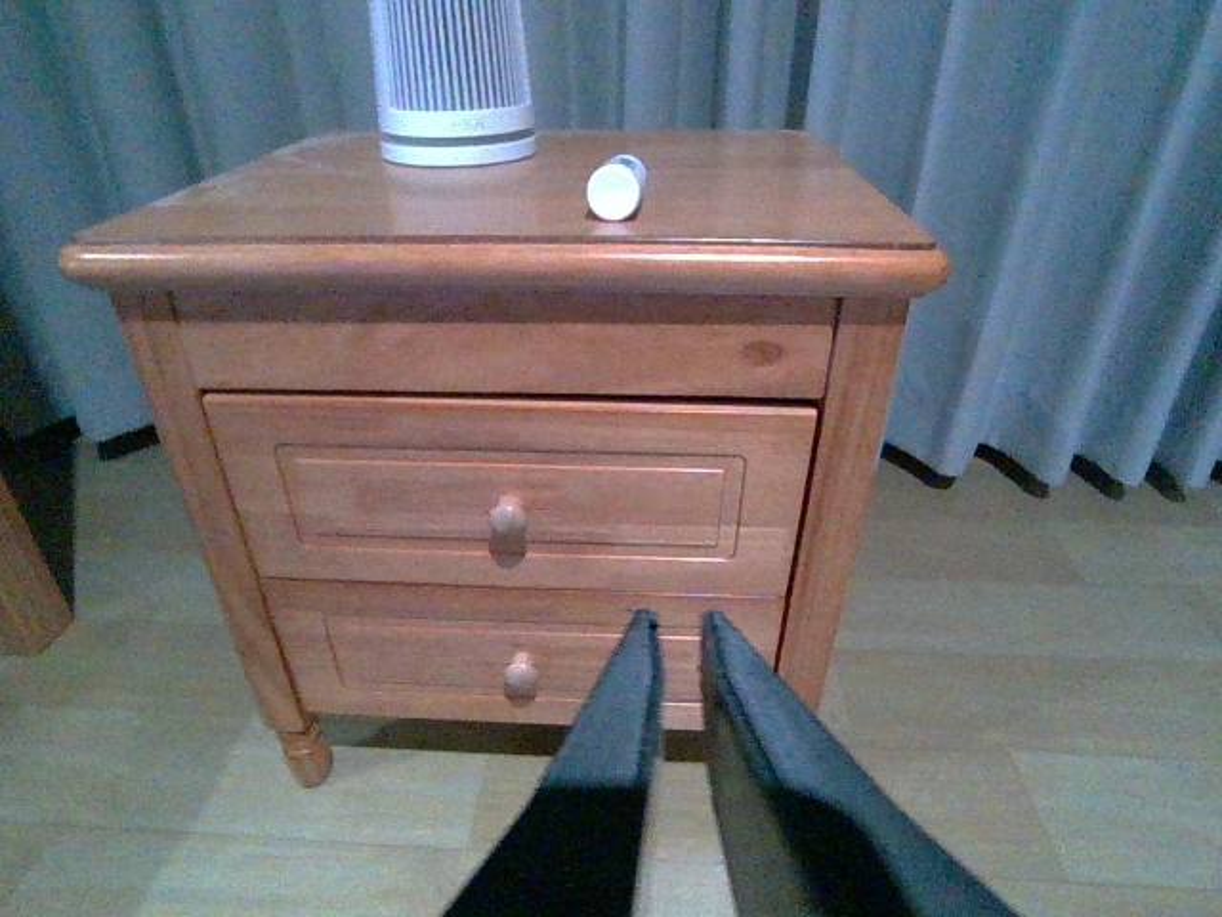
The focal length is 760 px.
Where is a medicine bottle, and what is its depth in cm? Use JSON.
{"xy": [615, 186], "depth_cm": 41.5}
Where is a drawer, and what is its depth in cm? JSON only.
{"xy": [506, 493], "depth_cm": 48.5}
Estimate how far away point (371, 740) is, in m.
0.723
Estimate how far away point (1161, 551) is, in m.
0.961
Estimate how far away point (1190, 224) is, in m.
0.871
